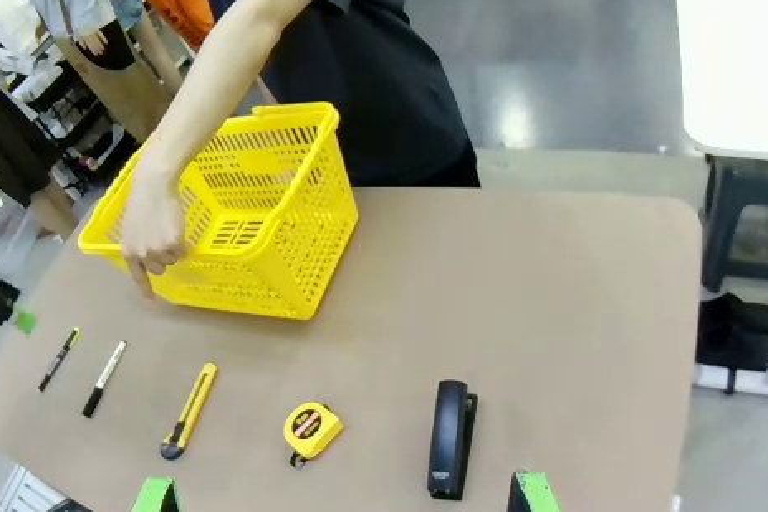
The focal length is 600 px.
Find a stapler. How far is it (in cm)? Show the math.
Pixel: (451, 439)
Endpoints: (442, 499), (459, 381)
Apparent size = √((459 - 442)² + (499 - 381)²) = 119 px
Physical size ≈ 12.0 cm
Distance = focal length × physical size / apparent size = 600 × 12.0 / 119 = 60.5 cm
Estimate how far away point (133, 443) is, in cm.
80.1
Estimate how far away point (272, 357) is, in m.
0.789
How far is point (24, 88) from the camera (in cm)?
269.5
